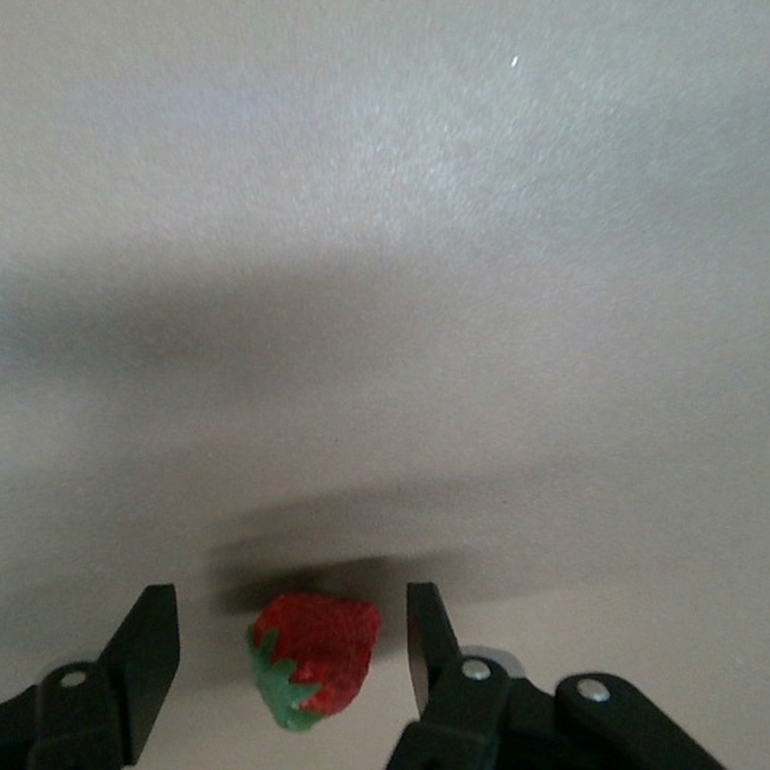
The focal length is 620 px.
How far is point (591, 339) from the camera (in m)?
0.156
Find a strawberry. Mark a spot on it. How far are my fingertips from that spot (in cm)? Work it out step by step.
Where the fingertips would meet: at (292, 613), depth ≈ 16.4 cm
Strawberry: at (313, 640), depth ≈ 15.0 cm
Forward = object depth - fingertip depth = 15.0 - 16.4 = -1.4 cm
Right of the fingertips ≈ 0.6 cm
Down from the fingertips ≈ 0.2 cm
Straight-line distance = √(forward² + right² + down²) = √((-1.4)² + 0.6² + 0.2²) = 1.5 cm
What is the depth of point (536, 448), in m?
0.162
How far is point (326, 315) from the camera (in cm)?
15.2
